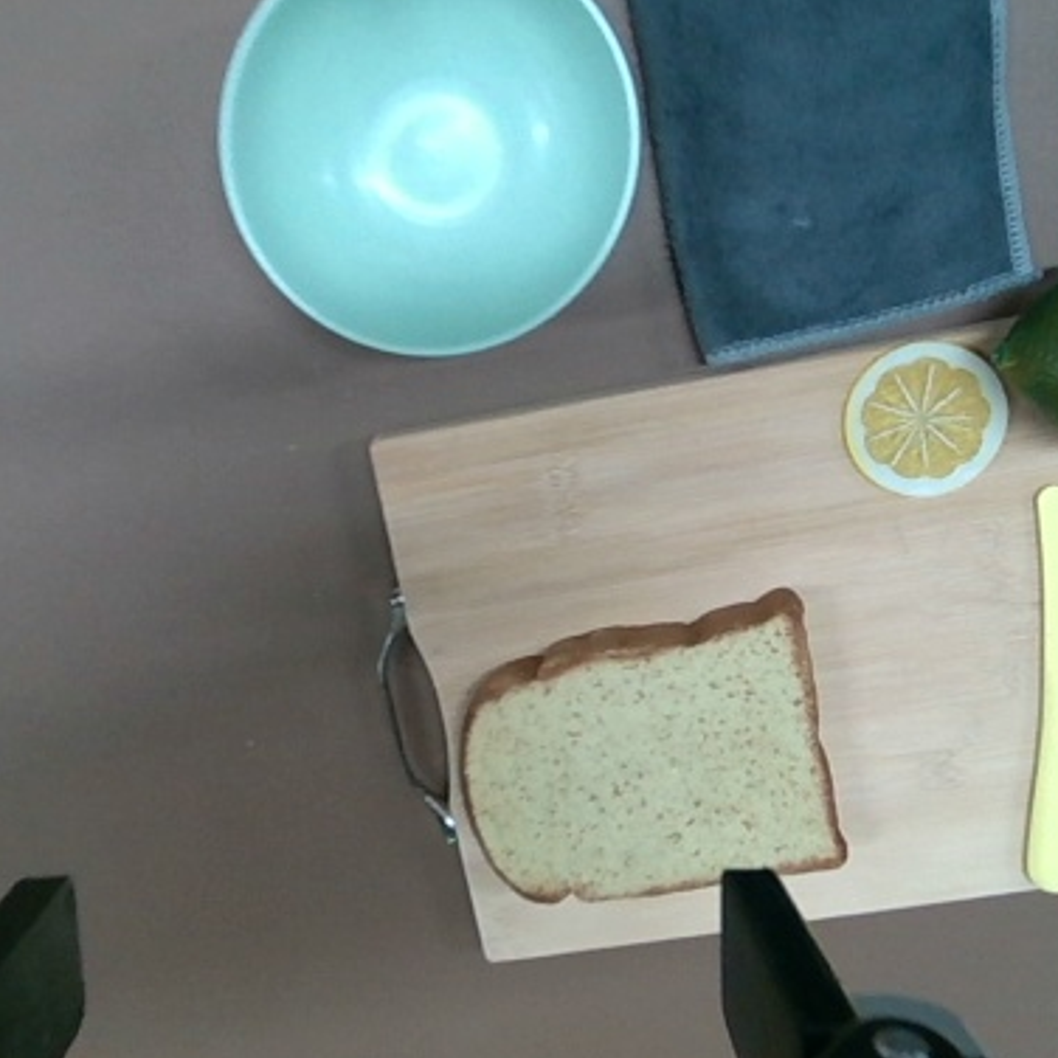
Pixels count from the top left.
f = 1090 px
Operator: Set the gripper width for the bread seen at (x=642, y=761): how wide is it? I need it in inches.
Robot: The bread seen at (x=642, y=761) has a width of 5.6 inches.
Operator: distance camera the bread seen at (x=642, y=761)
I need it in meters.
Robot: The z-distance from the camera to the bread seen at (x=642, y=761) is 0.431 meters.
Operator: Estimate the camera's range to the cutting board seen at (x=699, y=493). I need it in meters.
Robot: From the lens, the cutting board seen at (x=699, y=493) is about 0.417 meters away.
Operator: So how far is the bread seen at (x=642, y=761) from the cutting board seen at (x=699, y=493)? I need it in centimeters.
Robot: A string stretched from the bread seen at (x=642, y=761) to the cutting board seen at (x=699, y=493) would measure 10.8 centimeters.
